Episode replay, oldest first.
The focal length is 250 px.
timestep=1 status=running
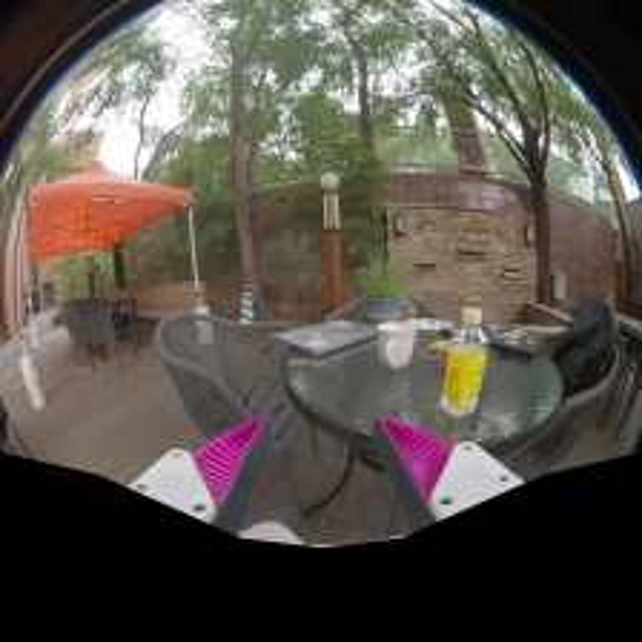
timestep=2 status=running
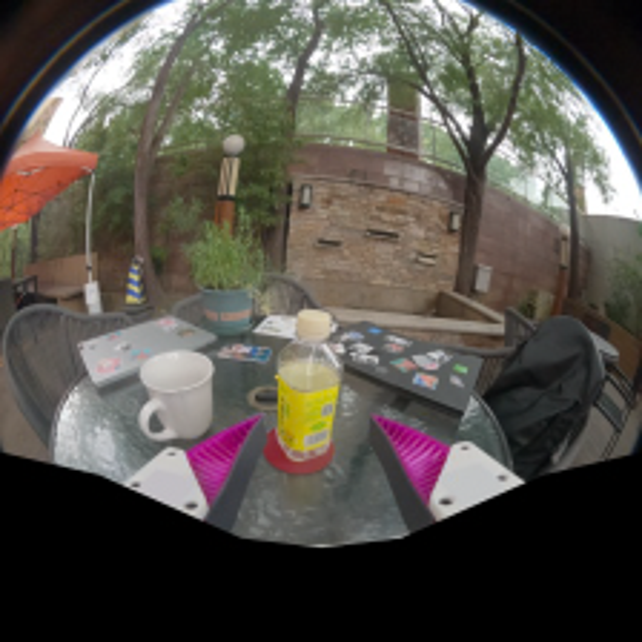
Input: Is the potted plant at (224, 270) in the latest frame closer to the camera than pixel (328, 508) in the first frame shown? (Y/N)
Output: Y
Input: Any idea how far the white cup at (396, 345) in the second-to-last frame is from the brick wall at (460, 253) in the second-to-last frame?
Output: about 3.25 meters
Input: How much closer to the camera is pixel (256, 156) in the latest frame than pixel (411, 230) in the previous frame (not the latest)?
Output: 0.85 meters
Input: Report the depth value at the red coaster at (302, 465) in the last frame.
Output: about 0.24 meters
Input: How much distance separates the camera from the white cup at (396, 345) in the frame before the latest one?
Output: about 0.53 meters
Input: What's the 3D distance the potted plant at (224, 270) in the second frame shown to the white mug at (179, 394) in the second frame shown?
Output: about 0.38 meters
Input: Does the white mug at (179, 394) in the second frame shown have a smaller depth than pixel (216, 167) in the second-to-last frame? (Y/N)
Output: Y
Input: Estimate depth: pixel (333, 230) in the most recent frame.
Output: about 3.08 meters
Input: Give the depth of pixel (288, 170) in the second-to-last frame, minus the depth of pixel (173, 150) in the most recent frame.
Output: 0.95 meters
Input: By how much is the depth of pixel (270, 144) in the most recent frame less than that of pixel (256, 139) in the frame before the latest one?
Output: 0.73 meters
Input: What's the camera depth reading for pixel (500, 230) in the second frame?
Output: about 3.15 meters
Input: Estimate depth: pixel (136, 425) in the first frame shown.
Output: about 1.24 meters
